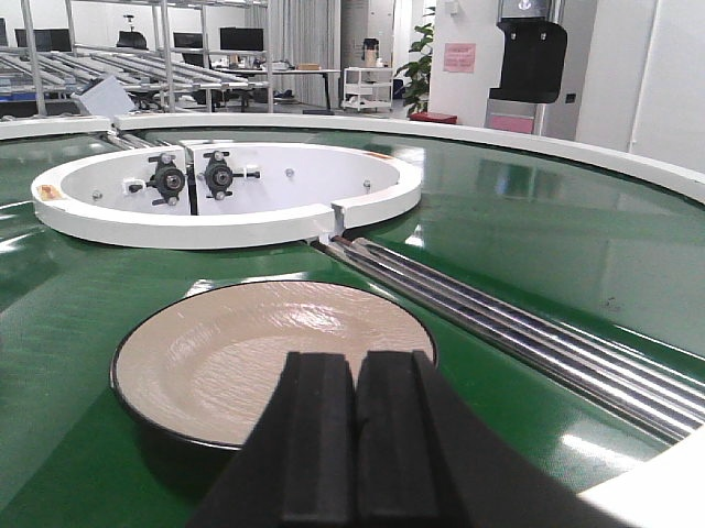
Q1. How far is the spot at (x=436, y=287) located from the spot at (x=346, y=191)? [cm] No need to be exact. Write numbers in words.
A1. Fifty-nine centimetres

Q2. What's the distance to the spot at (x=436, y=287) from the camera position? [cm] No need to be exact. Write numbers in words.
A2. Fifty-nine centimetres

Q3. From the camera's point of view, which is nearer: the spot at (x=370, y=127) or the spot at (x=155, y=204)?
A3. The spot at (x=155, y=204)

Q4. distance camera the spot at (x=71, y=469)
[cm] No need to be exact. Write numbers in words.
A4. Thirty-three centimetres

